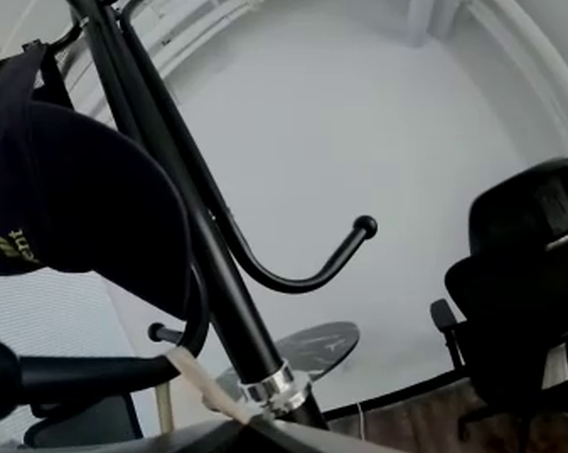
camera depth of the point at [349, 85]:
158 centimetres
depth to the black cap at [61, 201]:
10 centimetres
